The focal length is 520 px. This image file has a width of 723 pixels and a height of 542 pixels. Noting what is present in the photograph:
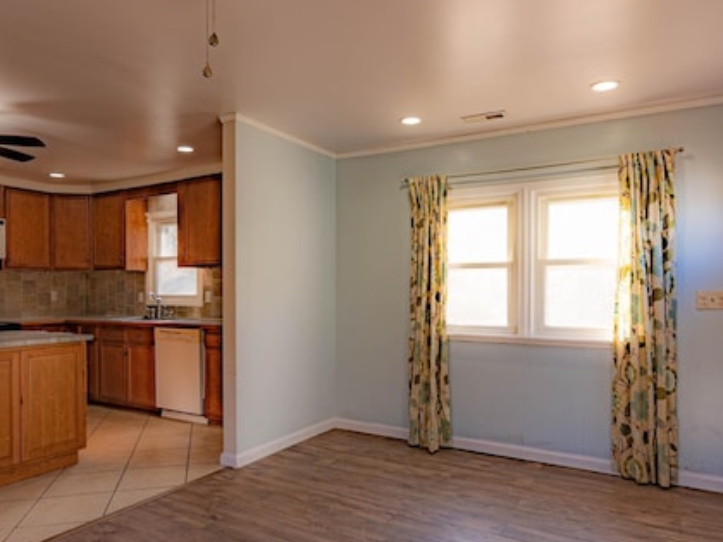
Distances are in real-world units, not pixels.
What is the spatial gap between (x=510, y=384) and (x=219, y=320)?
9.12ft

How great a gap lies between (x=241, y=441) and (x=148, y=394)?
204cm

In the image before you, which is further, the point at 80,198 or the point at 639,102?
the point at 80,198

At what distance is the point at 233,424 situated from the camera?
3.68 m

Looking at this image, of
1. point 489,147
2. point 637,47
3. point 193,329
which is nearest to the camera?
point 637,47

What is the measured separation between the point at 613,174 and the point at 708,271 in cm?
87

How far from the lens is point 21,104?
3.52 meters

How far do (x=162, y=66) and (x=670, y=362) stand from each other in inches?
140

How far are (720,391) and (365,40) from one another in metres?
3.01

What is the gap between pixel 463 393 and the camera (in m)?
4.14

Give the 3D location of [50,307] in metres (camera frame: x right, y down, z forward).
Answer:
(-3.79, 0.45, 6.32)

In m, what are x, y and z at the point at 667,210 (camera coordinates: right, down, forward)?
(1.97, -0.38, 3.42)

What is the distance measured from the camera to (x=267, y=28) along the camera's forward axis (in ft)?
8.30

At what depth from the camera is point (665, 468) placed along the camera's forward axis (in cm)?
332

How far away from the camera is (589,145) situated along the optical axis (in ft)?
12.4

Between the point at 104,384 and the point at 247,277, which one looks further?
the point at 104,384

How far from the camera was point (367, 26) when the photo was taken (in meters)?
2.51

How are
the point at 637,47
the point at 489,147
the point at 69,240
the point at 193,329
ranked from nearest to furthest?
the point at 637,47
the point at 489,147
the point at 193,329
the point at 69,240

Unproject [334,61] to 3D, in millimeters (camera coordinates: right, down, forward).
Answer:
(-147, -1132, 2889)

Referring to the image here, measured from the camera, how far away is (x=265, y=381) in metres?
3.95

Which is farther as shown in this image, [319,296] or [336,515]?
[319,296]

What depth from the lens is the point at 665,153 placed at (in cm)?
345

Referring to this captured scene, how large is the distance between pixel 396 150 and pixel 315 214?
881 millimetres
